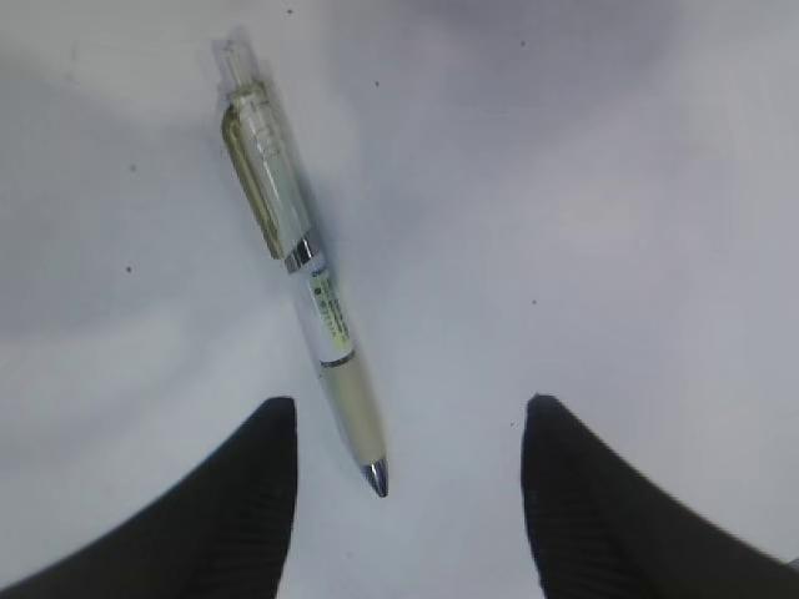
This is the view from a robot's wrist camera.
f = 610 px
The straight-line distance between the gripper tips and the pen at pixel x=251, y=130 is 95 millimetres.
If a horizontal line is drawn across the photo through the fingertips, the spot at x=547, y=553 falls below it.
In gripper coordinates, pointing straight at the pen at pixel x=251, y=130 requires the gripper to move up.
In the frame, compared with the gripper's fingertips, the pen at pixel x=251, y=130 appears higher.
